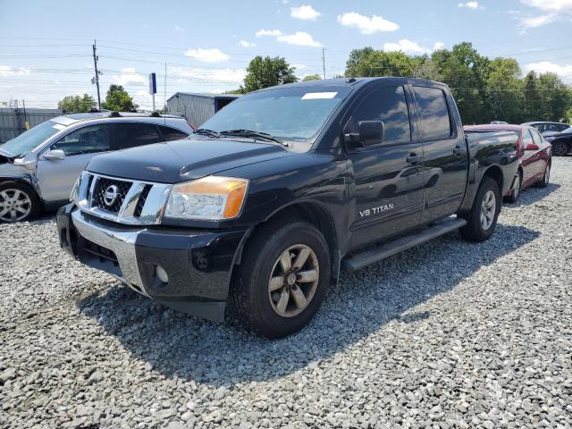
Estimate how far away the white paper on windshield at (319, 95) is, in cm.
384.8
